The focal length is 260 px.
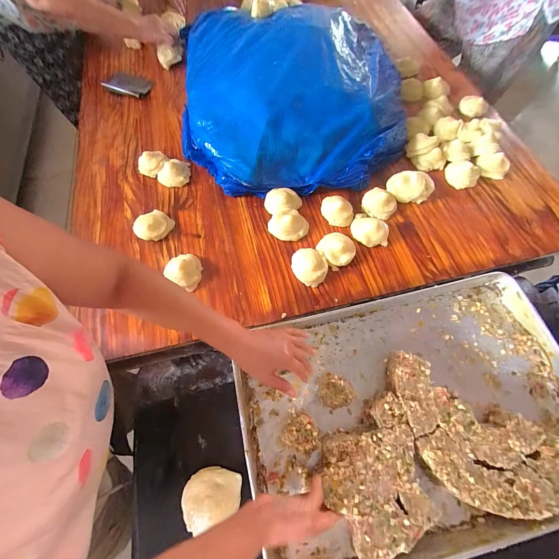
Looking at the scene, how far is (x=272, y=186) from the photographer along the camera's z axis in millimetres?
621

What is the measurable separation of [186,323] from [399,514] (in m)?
0.433

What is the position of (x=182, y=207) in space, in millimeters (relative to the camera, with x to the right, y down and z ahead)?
(-241, -181, 644)

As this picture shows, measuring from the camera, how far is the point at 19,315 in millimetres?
222

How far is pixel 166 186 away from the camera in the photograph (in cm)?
66.2

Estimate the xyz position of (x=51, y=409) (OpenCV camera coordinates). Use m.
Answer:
(-0.220, 0.125, 0.248)

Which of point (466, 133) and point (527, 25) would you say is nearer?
point (466, 133)

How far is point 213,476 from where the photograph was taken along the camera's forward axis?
44.7cm

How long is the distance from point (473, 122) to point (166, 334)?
956mm

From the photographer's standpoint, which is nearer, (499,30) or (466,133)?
(466,133)

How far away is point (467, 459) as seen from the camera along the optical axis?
0.420 metres

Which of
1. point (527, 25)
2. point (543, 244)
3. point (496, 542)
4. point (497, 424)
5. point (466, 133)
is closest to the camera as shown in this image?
point (496, 542)

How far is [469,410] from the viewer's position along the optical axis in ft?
1.454

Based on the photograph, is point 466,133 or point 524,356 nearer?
point 524,356

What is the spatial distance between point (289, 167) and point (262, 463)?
620 mm

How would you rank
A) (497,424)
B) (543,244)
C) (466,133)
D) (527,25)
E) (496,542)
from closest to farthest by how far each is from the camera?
(496,542)
(497,424)
(543,244)
(466,133)
(527,25)

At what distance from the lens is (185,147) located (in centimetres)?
71.1

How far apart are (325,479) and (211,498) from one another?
19.4cm

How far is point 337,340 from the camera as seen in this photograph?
1.769 ft

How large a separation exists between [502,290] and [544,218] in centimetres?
24.8

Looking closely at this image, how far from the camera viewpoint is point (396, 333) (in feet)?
1.774

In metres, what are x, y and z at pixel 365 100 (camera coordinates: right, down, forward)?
(0.212, -0.440, 0.633)

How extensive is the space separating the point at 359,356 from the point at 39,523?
48.4cm
